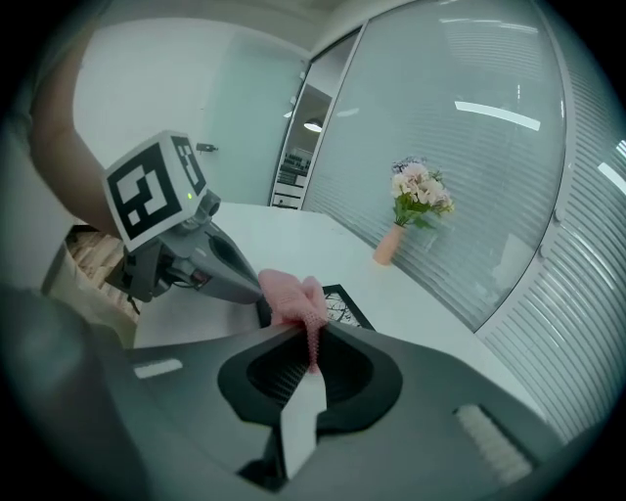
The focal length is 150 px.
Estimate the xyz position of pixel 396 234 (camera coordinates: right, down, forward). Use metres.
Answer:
(0.232, -0.037, 0.385)

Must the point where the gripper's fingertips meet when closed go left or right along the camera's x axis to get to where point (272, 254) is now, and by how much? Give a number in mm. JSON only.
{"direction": "left", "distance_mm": 82}

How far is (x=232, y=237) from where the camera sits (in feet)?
1.026

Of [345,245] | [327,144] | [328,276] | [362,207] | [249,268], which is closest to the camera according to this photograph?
[249,268]

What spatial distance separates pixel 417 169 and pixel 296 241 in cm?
34.3

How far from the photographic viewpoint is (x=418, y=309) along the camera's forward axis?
0.280m

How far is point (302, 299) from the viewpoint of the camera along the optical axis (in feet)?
0.368

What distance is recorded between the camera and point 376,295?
0.948ft

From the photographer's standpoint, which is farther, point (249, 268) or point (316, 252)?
point (316, 252)

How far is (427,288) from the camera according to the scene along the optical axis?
1.252ft

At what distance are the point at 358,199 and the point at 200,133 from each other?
5.493ft

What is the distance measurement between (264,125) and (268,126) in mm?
44

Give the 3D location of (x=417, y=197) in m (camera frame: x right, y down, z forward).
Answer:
(0.224, -0.110, 0.276)

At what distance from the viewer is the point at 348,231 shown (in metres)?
0.608

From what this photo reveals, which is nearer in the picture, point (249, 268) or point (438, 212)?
point (249, 268)

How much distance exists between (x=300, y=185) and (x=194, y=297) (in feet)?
6.981

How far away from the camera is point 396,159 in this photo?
17.79 inches

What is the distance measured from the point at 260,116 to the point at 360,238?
1661 mm

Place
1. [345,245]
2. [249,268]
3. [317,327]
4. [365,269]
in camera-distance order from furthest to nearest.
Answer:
[345,245] → [365,269] → [249,268] → [317,327]

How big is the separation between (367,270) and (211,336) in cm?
34.8

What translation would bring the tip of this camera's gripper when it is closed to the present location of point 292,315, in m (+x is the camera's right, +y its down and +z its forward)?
(-0.010, -0.001, 0.000)

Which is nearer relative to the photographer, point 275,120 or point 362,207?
point 362,207

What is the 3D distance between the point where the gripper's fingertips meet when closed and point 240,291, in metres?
0.080

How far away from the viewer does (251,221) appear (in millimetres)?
414

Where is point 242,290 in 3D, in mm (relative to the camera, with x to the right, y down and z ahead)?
(-76, 45, 143)

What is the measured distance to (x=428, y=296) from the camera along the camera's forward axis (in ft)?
1.120

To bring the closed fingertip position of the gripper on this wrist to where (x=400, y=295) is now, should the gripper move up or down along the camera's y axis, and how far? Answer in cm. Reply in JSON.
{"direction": "down", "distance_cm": 5.9}
